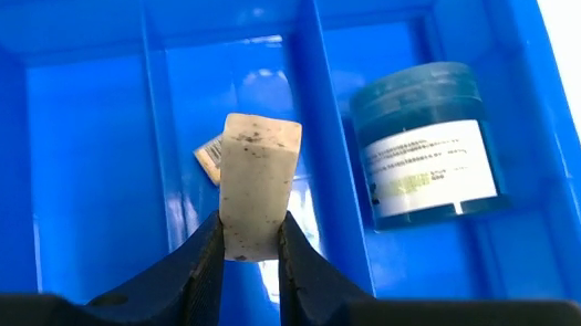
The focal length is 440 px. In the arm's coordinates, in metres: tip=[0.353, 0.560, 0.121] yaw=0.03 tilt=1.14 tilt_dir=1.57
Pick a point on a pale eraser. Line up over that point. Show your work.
Pale eraser: pixel (260, 183)
Where the gripper would land: (251, 221)
Error right in the image ≈ 0.001 m
Error up in the image ≈ 0.006 m
Image right, in the arm's axes = (cos(yaw), sin(yaw)) = (cos(0.03), sin(0.03)) = (1.000, 0.030)
Image up, in the arm's axes = (-sin(yaw), cos(yaw)) = (-0.030, 1.000)
Move = error right * image right + error up * image up = 0.001 * (1.000, 0.030) + 0.006 * (-0.030, 1.000) = (0.001, 0.006) m
Target = tip + move = (0.353, 0.560) + (0.001, 0.006) = (0.354, 0.566) m
Distance to move = sqrt(0.001^2 + 0.006^2) = 0.006 m
Lined up already (within 0.02 m)? 0.006 < 0.02, so yes
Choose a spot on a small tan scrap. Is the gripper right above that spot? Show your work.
Small tan scrap: pixel (209, 154)
Where the gripper would land: (251, 221)
Error right in the image ≈ -0.021 m
Error up in the image ≈ 0.046 m
Image right, in the arm's axes = (cos(yaw), sin(yaw)) = (cos(0.03), sin(0.03)) = (1.000, 0.030)
Image up, in the arm's axes = (-sin(yaw), cos(yaw)) = (-0.030, 1.000)
Move = error right * image right + error up * image up = -0.021 * (1.000, 0.030) + 0.046 * (-0.030, 1.000) = (-0.022, 0.045) m
Target = tip + move = (0.353, 0.560) + (-0.022, 0.045) = (0.331, 0.605) m
Distance to move = sqrt((-0.022)^2 + 0.045^2) = 0.050 m
Lined up (within 0.02 m)? 0.050 >= 0.02, so no
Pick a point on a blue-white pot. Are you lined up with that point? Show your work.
Blue-white pot: pixel (424, 138)
Where the gripper would land: (251, 221)
Error right in the image ≈ 0.077 m
Error up in the image ≈ 0.042 m
Image right, in the arm's axes = (cos(yaw), sin(yaw)) = (cos(0.03), sin(0.03)) = (1.000, 0.030)
Image up, in the arm's axes = (-sin(yaw), cos(yaw)) = (-0.030, 1.000)
Move = error right * image right + error up * image up = 0.077 * (1.000, 0.030) + 0.042 * (-0.030, 1.000) = (0.076, 0.044) m
Target = tip + move = (0.353, 0.560) + (0.076, 0.044) = (0.429, 0.604) m
Distance to move = sqrt(0.076^2 + 0.044^2) = 0.088 m
Lined up (within 0.02 m)? 0.088 >= 0.02, so no
